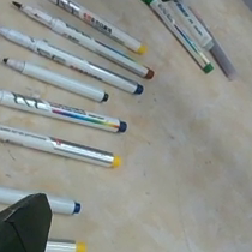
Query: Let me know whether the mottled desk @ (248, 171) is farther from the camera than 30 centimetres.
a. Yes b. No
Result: a
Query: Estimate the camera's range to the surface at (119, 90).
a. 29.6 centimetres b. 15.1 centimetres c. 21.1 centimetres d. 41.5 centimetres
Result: d
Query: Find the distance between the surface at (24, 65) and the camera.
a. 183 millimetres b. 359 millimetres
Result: b
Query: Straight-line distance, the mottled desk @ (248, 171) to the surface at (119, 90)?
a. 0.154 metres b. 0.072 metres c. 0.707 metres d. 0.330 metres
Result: a
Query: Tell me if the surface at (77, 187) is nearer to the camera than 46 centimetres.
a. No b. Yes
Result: b
